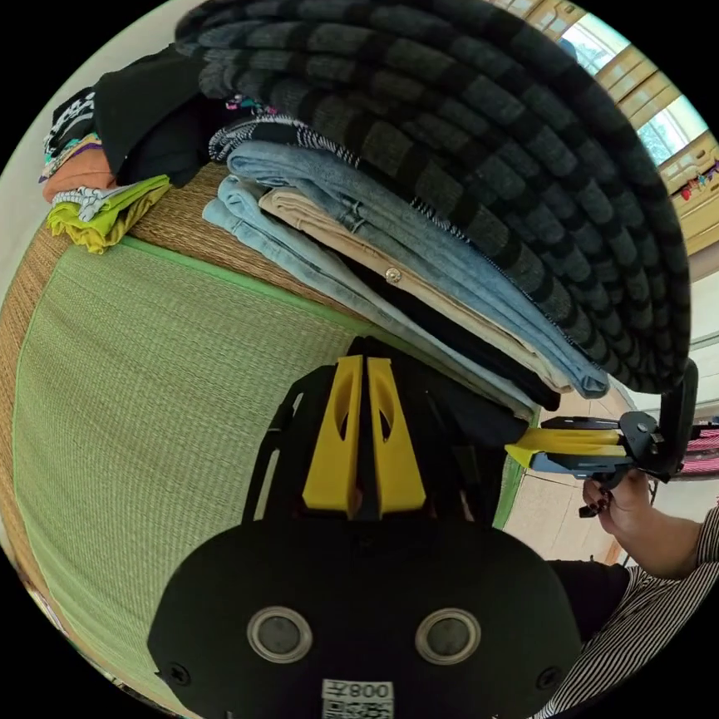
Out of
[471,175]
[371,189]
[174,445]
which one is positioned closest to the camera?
[471,175]

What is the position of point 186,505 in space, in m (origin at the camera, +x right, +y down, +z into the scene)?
(-0.197, 0.161, 0.188)

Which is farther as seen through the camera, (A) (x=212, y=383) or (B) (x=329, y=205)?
(A) (x=212, y=383)

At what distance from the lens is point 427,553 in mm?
42

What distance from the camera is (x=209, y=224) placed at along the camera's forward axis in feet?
0.81

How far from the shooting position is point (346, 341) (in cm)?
26.5

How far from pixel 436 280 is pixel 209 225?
11.57 inches

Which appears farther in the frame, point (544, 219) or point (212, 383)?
point (212, 383)

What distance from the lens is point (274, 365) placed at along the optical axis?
9.58 inches

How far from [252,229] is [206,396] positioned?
7.79 inches

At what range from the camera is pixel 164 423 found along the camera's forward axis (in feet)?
0.66

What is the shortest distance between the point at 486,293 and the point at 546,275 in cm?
6.4

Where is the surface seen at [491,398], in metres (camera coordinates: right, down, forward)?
(0.176, 0.051, 0.280)

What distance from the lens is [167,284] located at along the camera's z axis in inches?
8.90

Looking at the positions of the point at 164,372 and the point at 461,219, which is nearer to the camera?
the point at 461,219

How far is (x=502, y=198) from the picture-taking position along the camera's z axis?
0.09 m

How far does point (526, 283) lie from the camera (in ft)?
0.38

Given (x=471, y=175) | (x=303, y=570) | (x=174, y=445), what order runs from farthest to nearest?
(x=174, y=445) > (x=471, y=175) > (x=303, y=570)

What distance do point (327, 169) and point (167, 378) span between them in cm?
25.9

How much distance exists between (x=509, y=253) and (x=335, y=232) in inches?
5.84

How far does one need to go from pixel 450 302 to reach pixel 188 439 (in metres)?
0.30

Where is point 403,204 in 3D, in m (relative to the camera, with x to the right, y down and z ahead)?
(0.029, -0.104, 0.136)

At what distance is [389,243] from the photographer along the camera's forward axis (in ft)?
0.56
